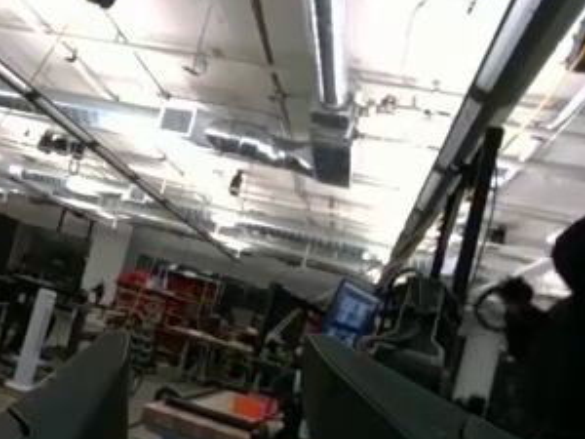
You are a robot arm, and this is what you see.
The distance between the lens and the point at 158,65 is 4.17 m.
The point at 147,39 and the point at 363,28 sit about 1.36 m from each other.
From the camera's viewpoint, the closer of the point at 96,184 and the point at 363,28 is the point at 363,28.
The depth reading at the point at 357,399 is 0.08 m.
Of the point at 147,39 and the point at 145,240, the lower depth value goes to the point at 147,39.
